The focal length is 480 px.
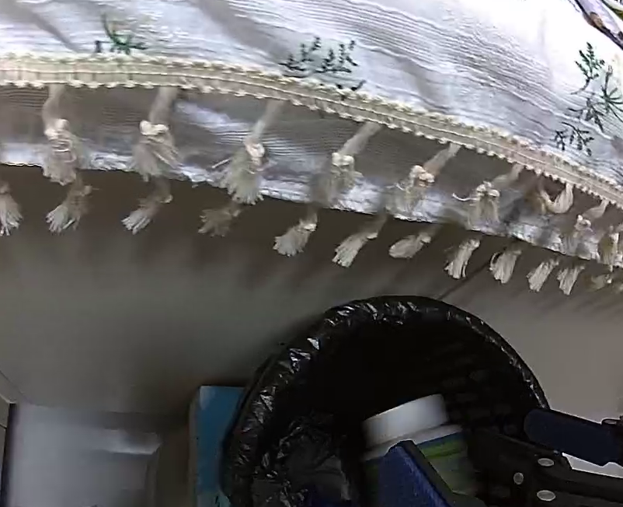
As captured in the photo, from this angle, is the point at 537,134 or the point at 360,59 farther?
the point at 537,134

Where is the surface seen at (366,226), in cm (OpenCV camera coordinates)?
(2.4, -1.2, 20.6)

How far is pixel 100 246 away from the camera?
0.25 meters

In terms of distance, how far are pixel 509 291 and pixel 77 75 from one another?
32.4cm

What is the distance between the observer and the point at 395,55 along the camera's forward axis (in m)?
0.13

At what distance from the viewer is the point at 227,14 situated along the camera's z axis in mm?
110

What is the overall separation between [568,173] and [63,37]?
0.582ft

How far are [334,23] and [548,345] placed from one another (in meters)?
0.45

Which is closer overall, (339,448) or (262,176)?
(262,176)

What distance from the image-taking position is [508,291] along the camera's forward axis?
0.34 meters

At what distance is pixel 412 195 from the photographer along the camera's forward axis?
172 mm

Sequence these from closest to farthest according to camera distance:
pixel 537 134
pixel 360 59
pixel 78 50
pixel 78 50, pixel 360 59, pixel 537 134

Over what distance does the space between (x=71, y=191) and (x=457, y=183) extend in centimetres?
14.3

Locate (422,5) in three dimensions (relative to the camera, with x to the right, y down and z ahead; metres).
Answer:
(0.036, -0.071, 0.124)

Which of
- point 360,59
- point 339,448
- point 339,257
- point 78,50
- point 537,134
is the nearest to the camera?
point 78,50

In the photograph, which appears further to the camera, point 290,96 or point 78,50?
point 290,96

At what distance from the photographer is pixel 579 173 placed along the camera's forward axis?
0.557ft

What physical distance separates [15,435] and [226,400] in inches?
19.56

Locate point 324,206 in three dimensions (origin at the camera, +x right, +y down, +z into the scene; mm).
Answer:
(5, -18, 184)

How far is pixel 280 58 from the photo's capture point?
12.0 cm

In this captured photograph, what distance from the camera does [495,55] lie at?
0.13 meters

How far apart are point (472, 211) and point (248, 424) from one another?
16.6 cm

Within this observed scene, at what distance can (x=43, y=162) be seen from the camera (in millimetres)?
133
